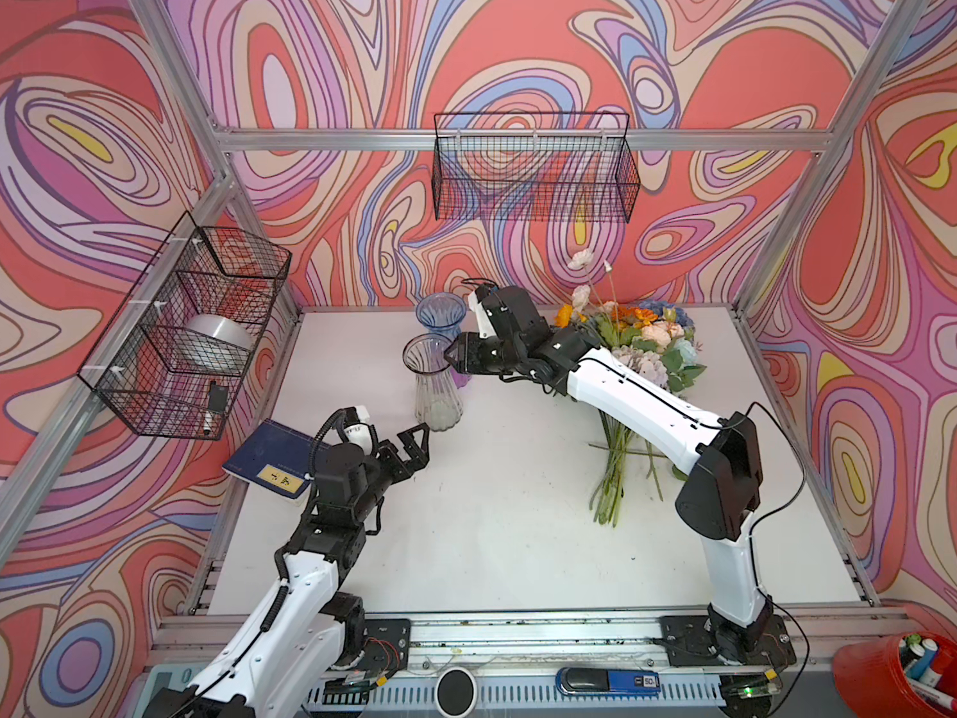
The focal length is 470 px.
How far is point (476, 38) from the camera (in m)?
0.826
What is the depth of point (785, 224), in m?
1.079
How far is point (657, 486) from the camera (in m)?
0.890
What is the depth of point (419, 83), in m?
0.878
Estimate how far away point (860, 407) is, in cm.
87.4
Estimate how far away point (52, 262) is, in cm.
59.1
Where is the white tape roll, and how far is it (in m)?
(218, 344), 0.712 m
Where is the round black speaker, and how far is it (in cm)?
(455, 690), 66.3 cm
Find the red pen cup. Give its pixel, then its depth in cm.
(916, 673), 66.5 cm
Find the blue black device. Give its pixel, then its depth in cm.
(574, 682), 66.5 cm
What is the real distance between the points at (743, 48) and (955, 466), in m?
0.758
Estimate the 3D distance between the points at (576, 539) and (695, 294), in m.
0.760
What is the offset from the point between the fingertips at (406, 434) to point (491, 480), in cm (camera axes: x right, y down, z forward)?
14.8, 10.8, 9.9
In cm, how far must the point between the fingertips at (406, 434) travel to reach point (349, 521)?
22.2
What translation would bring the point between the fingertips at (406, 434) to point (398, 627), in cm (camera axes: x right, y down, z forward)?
0.2, 29.5, -8.5
